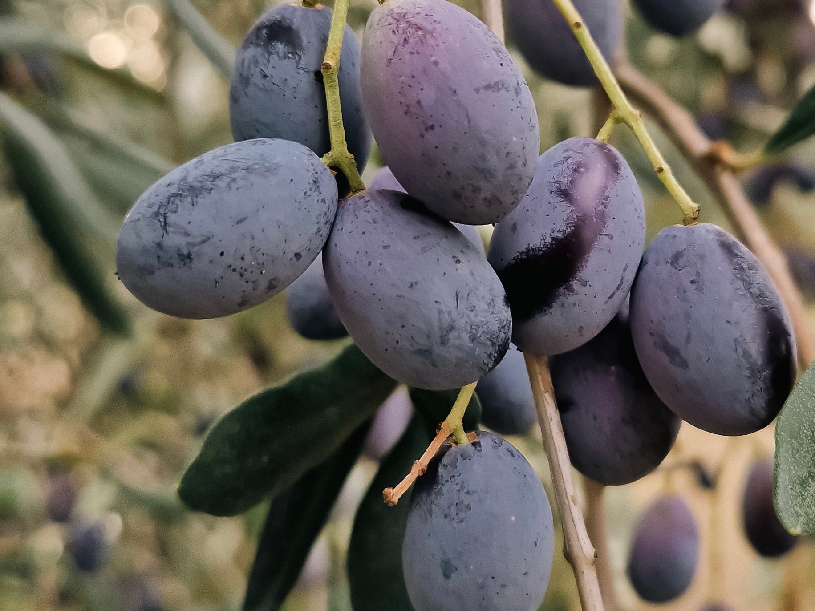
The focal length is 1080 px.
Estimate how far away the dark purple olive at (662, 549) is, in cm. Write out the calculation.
Opposite edges: (675, 495), (655, 603)
True span ≈ 2.2 cm
Span in the image = √((675 − 655)² + (603 − 495)²) = 110 px
Distance from the camera = focal length × true span ÷ span in the image = 1080 × 2.2 ÷ 110 = 21.6 cm
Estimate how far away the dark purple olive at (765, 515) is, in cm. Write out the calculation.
Opposite edges: (752, 465), (781, 556)
True span ≈ 1.9 cm
Span in the image = √((781 − 752)² + (556 − 465)²) = 96 px
Distance from the camera = focal length × true span ÷ span in the image = 1080 × 1.9 ÷ 96 = 21.4 cm
